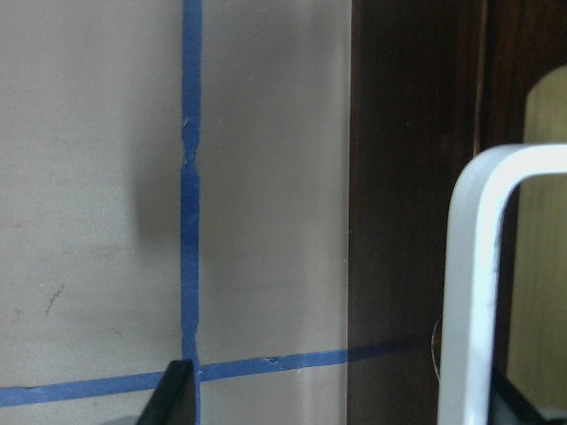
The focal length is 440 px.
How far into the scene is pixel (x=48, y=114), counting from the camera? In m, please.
0.23 m

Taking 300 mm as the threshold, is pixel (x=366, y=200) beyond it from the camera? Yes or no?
no

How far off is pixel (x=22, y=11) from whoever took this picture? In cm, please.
22 cm

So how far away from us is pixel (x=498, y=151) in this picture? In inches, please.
5 in

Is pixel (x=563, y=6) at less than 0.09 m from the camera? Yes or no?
no

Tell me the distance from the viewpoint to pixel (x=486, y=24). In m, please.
0.15 m

